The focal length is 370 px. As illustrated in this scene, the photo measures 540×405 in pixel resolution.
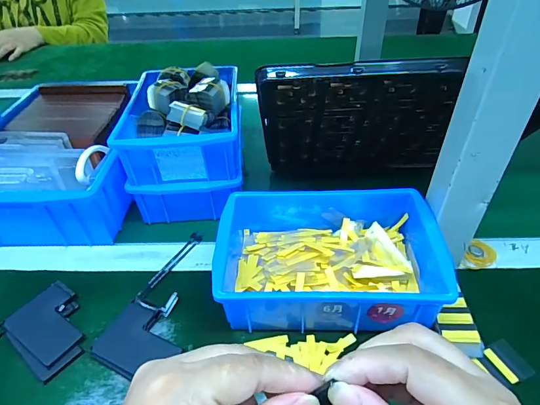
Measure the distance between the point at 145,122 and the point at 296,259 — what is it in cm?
23.8

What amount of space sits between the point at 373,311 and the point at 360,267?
0.168 ft

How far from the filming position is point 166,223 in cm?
46.0

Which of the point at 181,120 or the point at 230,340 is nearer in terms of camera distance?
the point at 230,340

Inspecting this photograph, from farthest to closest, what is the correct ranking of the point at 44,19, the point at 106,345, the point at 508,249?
1. the point at 44,19
2. the point at 508,249
3. the point at 106,345

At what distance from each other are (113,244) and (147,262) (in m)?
0.056

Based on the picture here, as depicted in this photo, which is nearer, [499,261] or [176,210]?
[499,261]

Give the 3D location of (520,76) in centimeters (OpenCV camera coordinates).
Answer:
(17.1, -8.6, 25.1)

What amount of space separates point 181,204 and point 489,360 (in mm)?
345

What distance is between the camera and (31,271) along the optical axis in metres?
0.403

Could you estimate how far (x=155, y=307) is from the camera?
14.18 inches

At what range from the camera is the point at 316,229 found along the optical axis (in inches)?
16.20

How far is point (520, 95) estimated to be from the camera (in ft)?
0.856

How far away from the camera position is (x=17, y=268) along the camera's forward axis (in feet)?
1.338

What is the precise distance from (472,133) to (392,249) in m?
0.132

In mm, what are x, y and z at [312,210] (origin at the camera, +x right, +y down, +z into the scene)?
(47, 9, 405)

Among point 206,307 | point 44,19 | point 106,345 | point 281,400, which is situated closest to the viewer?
point 281,400

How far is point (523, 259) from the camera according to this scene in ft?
1.284

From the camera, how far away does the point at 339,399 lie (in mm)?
167

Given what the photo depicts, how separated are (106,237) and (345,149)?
0.310m

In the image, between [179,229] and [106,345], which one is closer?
[106,345]

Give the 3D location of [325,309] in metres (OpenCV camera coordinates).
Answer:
(0.047, 0.091, 0.312)

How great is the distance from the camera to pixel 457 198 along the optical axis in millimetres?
326
